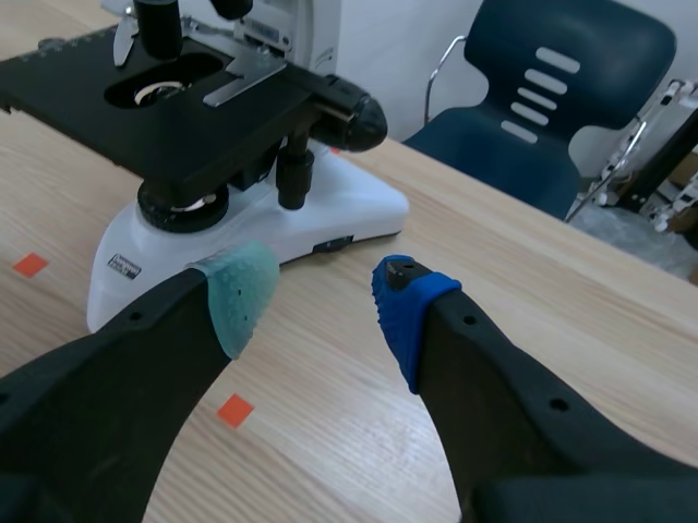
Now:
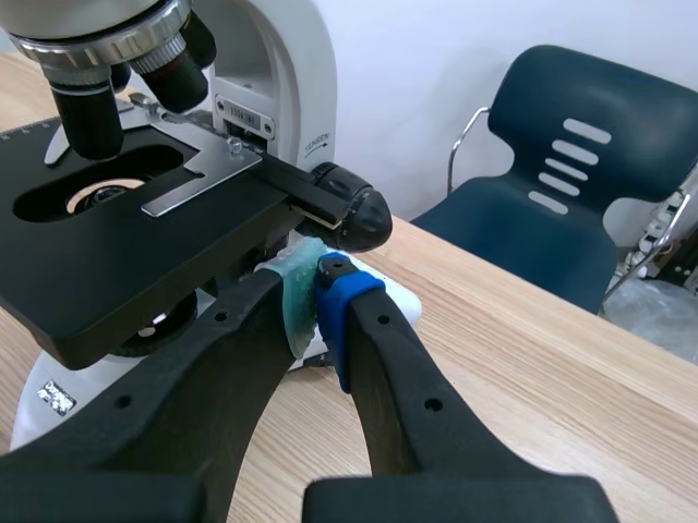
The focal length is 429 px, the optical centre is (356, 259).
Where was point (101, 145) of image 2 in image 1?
[171, 45]
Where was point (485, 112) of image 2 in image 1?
[462, 41]
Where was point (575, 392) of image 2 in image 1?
[535, 274]
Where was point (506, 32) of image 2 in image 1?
out of view
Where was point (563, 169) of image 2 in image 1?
[534, 99]
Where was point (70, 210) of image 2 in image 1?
[137, 103]
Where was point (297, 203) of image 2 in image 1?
[318, 100]
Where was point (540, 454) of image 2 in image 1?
[506, 317]
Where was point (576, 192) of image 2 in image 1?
[545, 121]
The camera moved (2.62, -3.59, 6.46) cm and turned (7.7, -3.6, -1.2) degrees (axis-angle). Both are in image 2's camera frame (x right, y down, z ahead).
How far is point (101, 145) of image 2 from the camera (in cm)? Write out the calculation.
Same point in image 1: (171, 45)
Lens distortion: small
Without the rotation = (171, 45) rotated by (-7.7, 3.6, 1.2) degrees = (215, 114)
Parallax in x = 215 - 101 = 114 px
Pixels from centre = 215 - 356 = -141 px
Depth = (focal length * move right - pixels from centre * move ahead) / parallax = (429 * 2.62 - (-141) * 6.46) / 114 = (1123.98 - (-910.86)) / 114 = 2034.84 / 114 = 17.8 cm
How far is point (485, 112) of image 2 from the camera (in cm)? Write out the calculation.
Same point in image 1: (462, 41)
Lens distortion: small
Without the rotation = (462, 41) rotated by (-7.7, 3.6, 1.2) degrees = (488, 109)
Parallax in x = 488 - 485 = 3 px, too small to triangulate
Depth by eye ~ 109.7 cm
